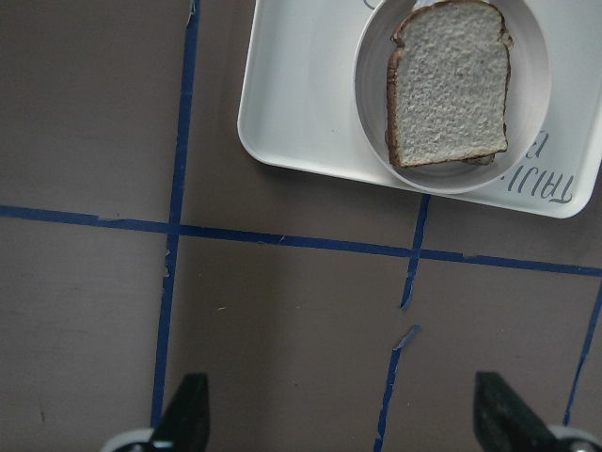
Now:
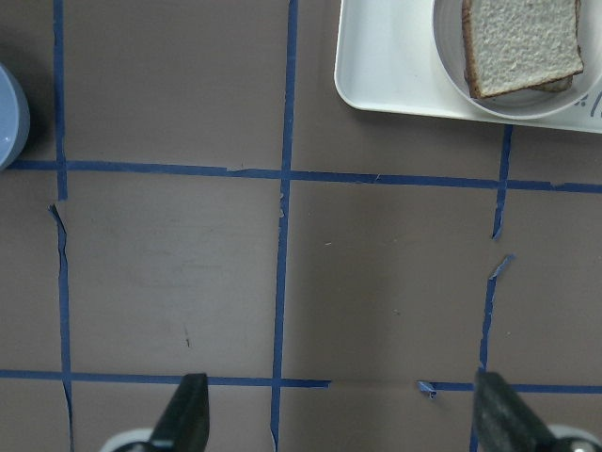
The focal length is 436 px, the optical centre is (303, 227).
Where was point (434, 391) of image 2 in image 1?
out of view
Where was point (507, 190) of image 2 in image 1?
[419, 260]
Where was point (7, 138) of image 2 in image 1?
out of view
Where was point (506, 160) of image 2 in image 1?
[420, 230]
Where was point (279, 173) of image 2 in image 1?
[166, 227]
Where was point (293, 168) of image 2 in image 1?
[182, 221]
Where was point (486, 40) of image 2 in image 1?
[411, 105]
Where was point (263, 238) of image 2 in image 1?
[142, 301]
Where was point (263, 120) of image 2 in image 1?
[149, 163]
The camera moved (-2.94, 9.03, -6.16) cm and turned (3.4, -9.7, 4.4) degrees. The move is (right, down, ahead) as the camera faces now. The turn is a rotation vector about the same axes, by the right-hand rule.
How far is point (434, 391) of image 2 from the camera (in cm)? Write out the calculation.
Same point in image 1: out of view, so can't triangulate
Depth ≈ 51.4 cm
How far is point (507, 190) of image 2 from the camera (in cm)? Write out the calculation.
Same point in image 1: (419, 260)
Lens distortion: small
With the camera's turn undone = (419, 260) rotated by (-3.4, 9.7, -4.4) degrees = (507, 277)
Disparity in y = 277 − 190 = 87 px
Pixels from centre = 277 − 227 = 50 px
Depth = (focal length × move down − pixels from centre × move ahead) / disparity = (436 × 9.03 − 50 × (-6.16)) / 87 = (3937.08 − (-308)) / 87 = 4245.08 / 87 = 48.8 cm
